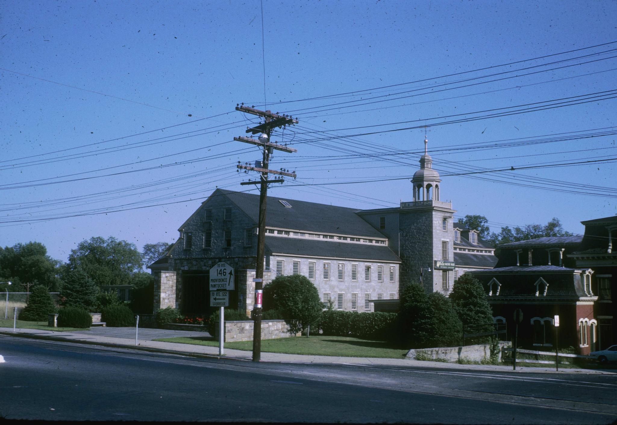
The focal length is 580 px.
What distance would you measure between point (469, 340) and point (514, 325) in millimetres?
14079

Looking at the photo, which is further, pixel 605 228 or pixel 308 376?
pixel 605 228

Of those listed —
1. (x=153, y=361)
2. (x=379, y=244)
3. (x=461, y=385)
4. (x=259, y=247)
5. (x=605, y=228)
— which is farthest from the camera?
(x=379, y=244)

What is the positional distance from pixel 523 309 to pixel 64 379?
1774 inches

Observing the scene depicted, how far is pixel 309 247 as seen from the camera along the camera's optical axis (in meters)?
53.6

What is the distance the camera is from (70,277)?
51.6m

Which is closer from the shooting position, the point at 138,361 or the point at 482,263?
the point at 138,361

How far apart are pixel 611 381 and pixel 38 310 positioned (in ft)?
147

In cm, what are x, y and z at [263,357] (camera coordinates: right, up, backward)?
(-206, -658, -2619)

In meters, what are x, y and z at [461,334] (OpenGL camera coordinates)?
(9.95, -7.91, -37.56)

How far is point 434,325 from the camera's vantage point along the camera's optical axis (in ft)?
117

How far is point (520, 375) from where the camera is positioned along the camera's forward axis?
23938mm

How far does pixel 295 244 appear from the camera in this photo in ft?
172

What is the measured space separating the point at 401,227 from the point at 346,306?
13529 mm

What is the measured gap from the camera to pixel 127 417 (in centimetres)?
1016

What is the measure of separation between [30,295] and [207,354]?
1262 inches

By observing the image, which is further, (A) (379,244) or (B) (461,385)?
(A) (379,244)

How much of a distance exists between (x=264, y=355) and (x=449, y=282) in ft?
133

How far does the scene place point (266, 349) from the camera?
30062 millimetres

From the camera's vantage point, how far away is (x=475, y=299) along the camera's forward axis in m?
43.3

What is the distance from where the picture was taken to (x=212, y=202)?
55719mm

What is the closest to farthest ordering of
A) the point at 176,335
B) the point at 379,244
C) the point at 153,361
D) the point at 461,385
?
the point at 461,385, the point at 153,361, the point at 176,335, the point at 379,244

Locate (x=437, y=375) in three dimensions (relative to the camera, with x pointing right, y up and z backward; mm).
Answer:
(4639, -5827, -20688)
